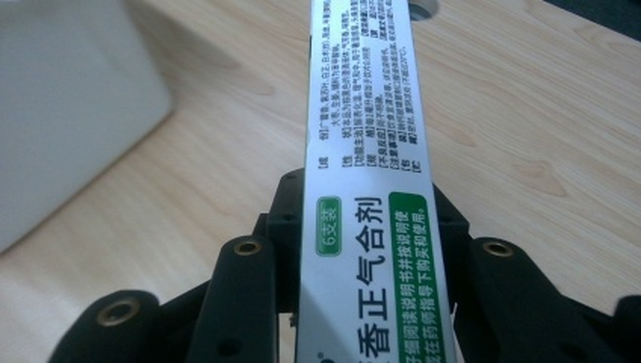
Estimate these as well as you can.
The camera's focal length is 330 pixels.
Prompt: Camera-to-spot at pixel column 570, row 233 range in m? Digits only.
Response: 0.213

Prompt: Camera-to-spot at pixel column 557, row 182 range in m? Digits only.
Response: 0.229

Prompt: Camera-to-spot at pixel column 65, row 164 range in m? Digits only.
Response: 0.195

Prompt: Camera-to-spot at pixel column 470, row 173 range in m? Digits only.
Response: 0.231

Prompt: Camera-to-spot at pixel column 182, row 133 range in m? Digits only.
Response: 0.241

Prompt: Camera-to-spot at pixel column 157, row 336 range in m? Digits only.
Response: 0.061

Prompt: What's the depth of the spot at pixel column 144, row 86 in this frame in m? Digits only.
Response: 0.210

